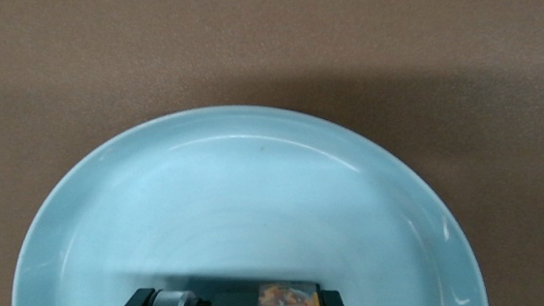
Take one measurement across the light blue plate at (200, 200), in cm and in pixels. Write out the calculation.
Actual size: about 16.0 cm
Edges: (30, 228), (467, 242)
Size in pixels = sqrt((467 - 30)^2 + (242 - 228)^2) = 437 px
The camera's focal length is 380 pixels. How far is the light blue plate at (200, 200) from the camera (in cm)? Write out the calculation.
Distance from the camera = focal length * actual size / size in pixels = 380 * 16.0 / 437 = 13.9 cm
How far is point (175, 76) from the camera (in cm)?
14.6
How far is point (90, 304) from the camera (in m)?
0.16
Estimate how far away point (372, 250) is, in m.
0.15
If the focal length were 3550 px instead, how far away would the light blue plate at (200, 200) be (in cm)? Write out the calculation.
Distance from the camera = focal length * actual size / size in pixels = 3550 * 16.0 / 437 = 130.0 cm
